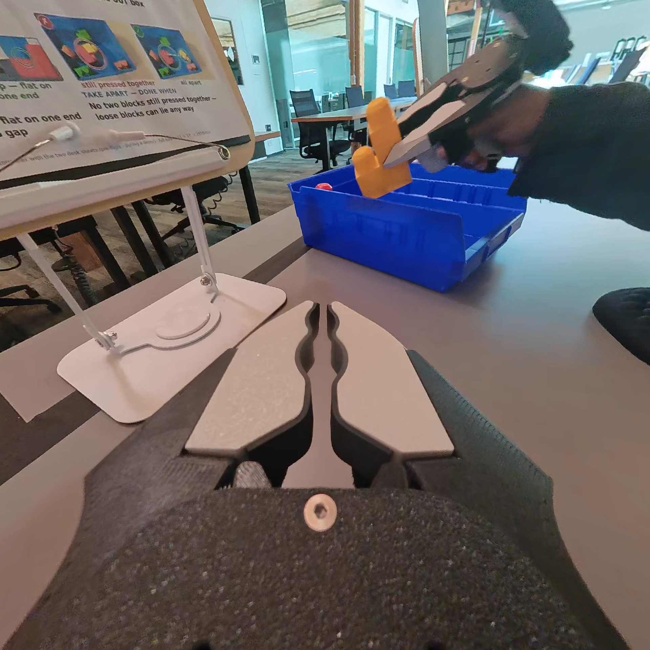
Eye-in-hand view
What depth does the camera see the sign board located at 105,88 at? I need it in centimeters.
~21.0 centimeters
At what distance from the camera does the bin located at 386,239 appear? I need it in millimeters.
~354 millimeters
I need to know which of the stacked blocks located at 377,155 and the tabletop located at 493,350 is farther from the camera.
The stacked blocks
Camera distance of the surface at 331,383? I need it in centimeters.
~25.0 centimeters
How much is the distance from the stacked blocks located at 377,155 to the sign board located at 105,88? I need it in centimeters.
~25.8 centimeters
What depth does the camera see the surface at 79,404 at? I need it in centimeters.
~25.4 centimeters
